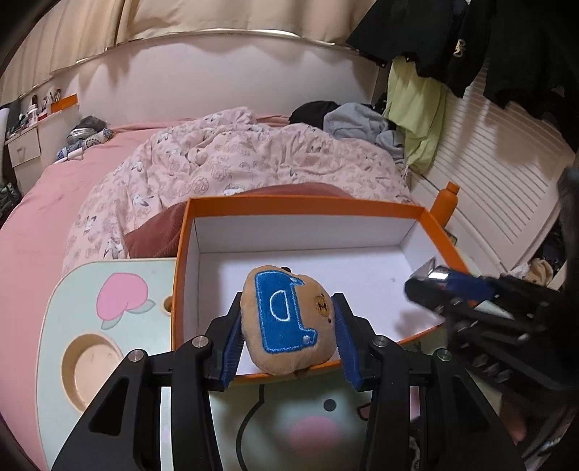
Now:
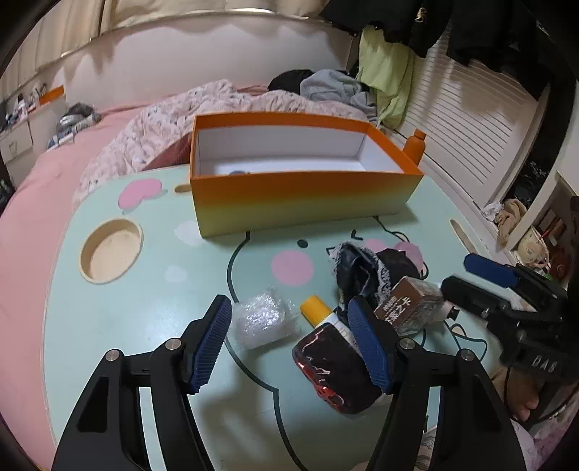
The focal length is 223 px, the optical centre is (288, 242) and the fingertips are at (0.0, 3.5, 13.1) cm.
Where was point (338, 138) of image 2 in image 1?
[379, 226]
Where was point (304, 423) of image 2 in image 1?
out of view
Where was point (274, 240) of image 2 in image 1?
[294, 401]
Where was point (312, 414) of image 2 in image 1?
out of view
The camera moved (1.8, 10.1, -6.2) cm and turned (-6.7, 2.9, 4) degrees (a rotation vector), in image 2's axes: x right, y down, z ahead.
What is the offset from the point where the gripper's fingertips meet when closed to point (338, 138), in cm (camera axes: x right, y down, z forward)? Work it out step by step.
Match in image 1: (379, 226)
Lens distortion: too large to triangulate
Depth by eye: about 28.9 cm
Right of the camera: about 7.2 cm
Down from the camera: about -14.9 cm
Offset = (right, down, depth) - fingertips = (7.2, -14.9, 28.9) - (0.0, 3.5, 13.1) = (7.2, -18.4, 15.8) cm
Would closing now pinch that exact spot? no
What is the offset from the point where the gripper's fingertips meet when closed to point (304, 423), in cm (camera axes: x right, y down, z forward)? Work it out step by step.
Match in image 1: out of view, so can't triangulate
Depth by eye: about 11.3 cm
Right of the camera: about 1.1 cm
Down from the camera: about 12.1 cm
Offset = (right, down, depth) - fingertips = (1.1, 12.1, 11.3) - (0.0, 3.5, 13.1) = (1.1, 8.6, -1.8) cm
Would closing now pinch that exact spot? no
